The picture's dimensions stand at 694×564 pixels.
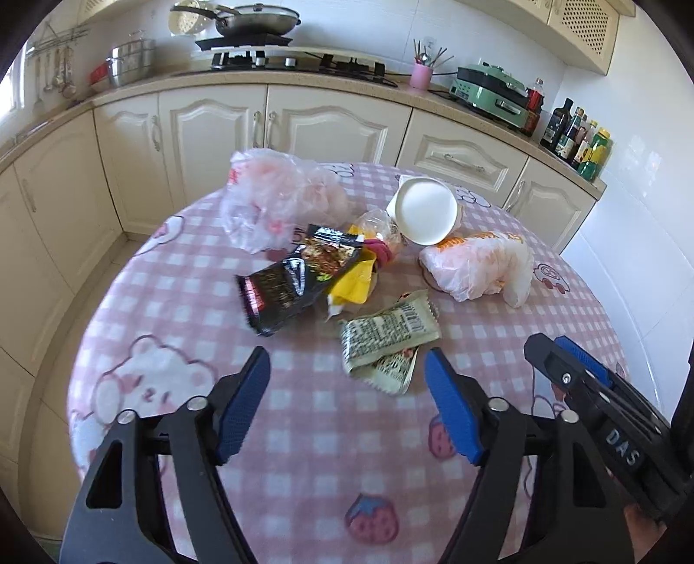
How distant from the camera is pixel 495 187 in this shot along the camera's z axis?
0.745 metres

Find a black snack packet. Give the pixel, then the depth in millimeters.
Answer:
(299, 278), 179 millimeters

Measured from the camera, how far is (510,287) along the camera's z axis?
0.213 metres

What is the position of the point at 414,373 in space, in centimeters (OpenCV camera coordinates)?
(4.4, 5.8, 16.1)

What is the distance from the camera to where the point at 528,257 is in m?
0.208

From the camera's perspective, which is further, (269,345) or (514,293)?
(514,293)

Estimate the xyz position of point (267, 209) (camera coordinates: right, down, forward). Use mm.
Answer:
(-63, -58, 202)

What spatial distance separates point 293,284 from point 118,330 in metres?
0.133

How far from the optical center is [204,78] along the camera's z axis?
53.5 cm

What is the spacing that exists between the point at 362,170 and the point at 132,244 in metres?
1.322

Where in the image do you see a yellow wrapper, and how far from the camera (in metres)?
[354, 282], 0.162 metres

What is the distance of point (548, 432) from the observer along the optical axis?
60mm

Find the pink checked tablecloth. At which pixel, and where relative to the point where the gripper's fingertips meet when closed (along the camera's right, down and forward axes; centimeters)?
(304, 434), offset (-2.2, 4.6, -0.6)

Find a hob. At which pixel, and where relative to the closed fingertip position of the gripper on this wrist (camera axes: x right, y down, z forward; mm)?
(295, 61), offset (-155, -708, 471)

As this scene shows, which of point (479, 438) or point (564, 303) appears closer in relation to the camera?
point (479, 438)

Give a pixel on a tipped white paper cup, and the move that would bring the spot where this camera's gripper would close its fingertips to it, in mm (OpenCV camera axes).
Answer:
[425,211], offset (62, -90, 68)

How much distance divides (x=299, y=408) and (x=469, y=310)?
15.4 centimetres

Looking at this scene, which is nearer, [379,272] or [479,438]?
[479,438]

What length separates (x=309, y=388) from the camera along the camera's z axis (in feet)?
0.469

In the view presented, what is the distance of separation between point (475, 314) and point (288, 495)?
188 millimetres

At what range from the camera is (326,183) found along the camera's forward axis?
22.1 centimetres

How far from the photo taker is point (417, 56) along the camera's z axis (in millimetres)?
784

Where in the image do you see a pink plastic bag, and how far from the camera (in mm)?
(278, 195), 204 mm
